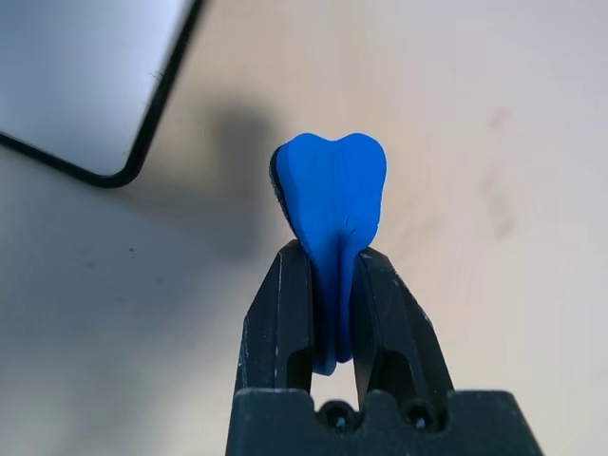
[request] How far is the blue eraser at (334, 191) located from point (288, 279)?
a. 1.7 centimetres
b. 3.0 centimetres
c. 9.5 centimetres
d. 5.3 centimetres
[reply] b
[request] Which is further into the scene, point (370, 377) or the blue eraser at (334, 191)?
a. point (370, 377)
b. the blue eraser at (334, 191)
[reply] b
[request] Need depth of point (324, 427) from the camera.
a. 10.7 centimetres
b. 5.9 centimetres
c. 3.2 centimetres
[reply] b
[request] Which would the camera see as farther away: point (179, 39) or point (281, 351)?
a. point (179, 39)
b. point (281, 351)
[reply] a
[request] What's the range from the camera to point (342, 191)?
a. 22.8 centimetres
b. 10.8 centimetres
[reply] b
[request] Between point (324, 427) and point (370, 377), how far is it?
a. 2.8 centimetres
b. 8.6 centimetres
c. 4.9 centimetres
[reply] a
[request] please estimate depth for point (389, 198)
a. 28.1 centimetres
b. 44.0 centimetres
c. 18.0 centimetres
[reply] c
